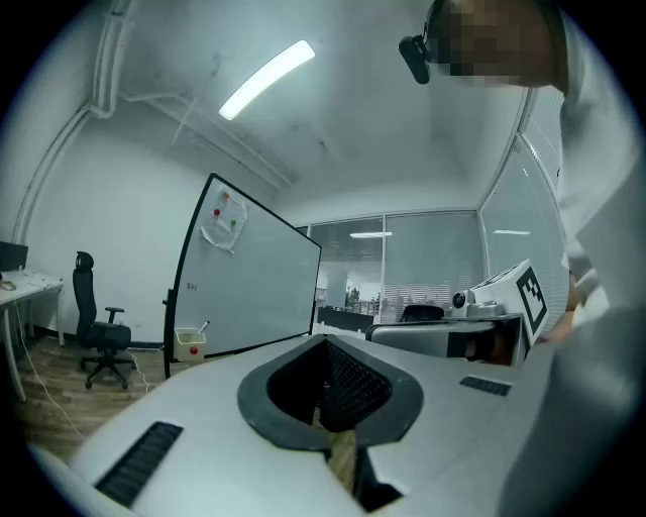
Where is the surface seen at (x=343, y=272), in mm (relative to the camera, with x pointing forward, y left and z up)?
(2127, -303, -173)

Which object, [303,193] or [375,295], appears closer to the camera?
[375,295]

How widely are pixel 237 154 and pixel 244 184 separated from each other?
60.1 centimetres

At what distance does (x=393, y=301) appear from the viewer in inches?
67.78

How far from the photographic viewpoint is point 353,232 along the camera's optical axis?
2189 millimetres

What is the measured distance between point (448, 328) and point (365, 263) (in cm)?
197.6

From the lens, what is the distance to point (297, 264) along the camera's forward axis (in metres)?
1.258

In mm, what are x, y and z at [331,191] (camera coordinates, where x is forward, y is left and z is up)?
(2555, -166, 1219)

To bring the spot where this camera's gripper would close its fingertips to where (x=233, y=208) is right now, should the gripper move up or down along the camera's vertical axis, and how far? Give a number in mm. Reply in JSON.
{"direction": "up", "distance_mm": 330}

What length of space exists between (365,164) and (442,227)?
5.389 ft

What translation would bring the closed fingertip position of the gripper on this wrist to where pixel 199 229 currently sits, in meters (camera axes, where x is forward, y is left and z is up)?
(0.464, 0.565, 0.191)

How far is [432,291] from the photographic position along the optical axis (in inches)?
60.33

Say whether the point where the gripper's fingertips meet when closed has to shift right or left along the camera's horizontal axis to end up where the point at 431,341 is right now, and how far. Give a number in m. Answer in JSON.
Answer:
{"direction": "right", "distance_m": 0.072}

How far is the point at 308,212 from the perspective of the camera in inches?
105.42

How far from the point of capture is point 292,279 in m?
1.203

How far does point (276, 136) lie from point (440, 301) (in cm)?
349.4

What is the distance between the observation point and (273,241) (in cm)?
100.7

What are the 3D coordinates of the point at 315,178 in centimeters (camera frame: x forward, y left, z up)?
(283.6, 13.6, 164.6)

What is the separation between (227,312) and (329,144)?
2.766m

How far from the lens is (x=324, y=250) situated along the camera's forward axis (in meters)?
2.359

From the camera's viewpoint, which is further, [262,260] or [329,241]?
[329,241]

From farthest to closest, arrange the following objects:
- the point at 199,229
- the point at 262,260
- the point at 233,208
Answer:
the point at 262,260
the point at 233,208
the point at 199,229

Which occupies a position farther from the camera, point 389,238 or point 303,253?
point 389,238

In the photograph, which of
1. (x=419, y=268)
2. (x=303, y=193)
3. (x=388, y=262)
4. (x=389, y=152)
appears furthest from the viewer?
(x=303, y=193)

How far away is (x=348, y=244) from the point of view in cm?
218.3

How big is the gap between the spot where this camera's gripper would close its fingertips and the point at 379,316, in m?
1.894

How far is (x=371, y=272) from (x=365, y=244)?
0.393m
